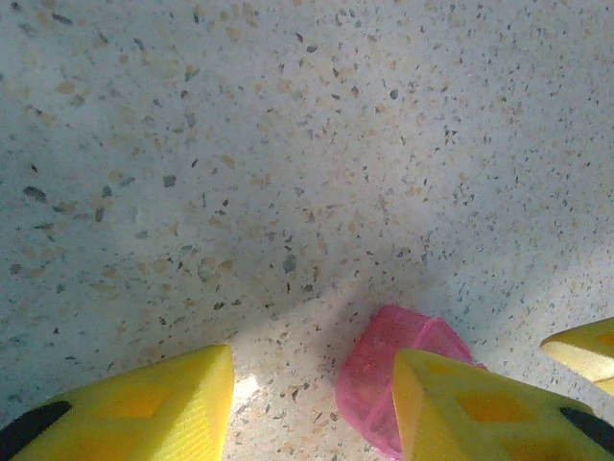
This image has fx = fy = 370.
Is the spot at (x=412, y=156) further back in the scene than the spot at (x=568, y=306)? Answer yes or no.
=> No
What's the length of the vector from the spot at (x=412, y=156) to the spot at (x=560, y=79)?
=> 10.1 centimeters
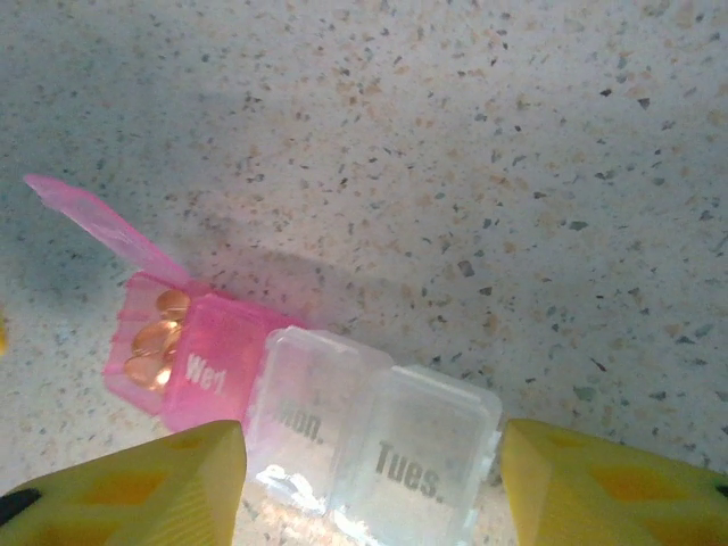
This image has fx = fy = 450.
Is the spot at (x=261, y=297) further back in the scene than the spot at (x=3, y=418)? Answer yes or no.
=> No
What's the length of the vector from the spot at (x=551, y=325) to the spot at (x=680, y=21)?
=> 7.5 centimeters
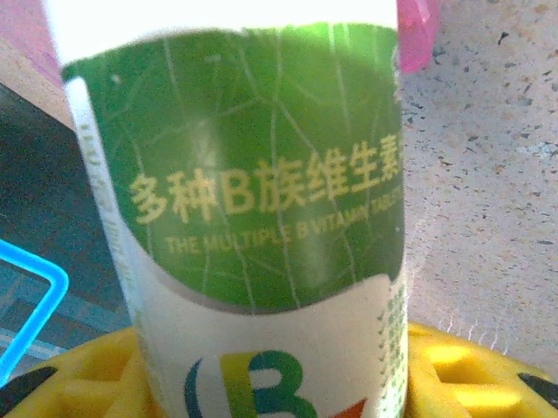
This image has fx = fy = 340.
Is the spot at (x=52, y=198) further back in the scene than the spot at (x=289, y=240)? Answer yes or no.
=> Yes
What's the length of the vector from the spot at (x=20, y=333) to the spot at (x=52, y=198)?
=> 15.4 centimeters
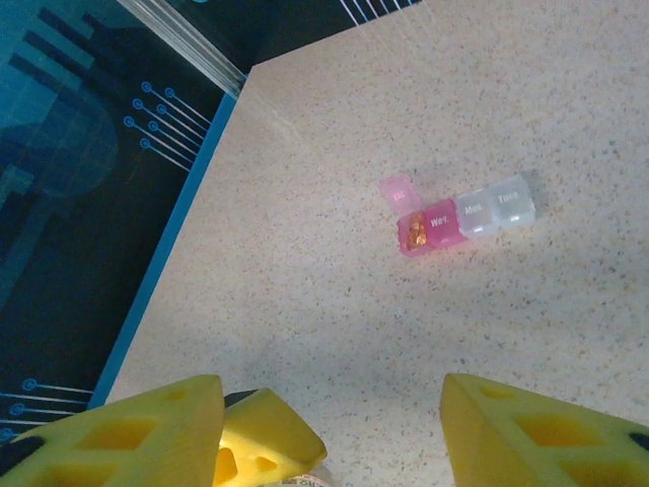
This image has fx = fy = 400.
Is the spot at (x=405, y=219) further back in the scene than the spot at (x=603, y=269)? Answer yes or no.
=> Yes
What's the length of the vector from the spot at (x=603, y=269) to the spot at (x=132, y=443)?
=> 31.0 centimeters
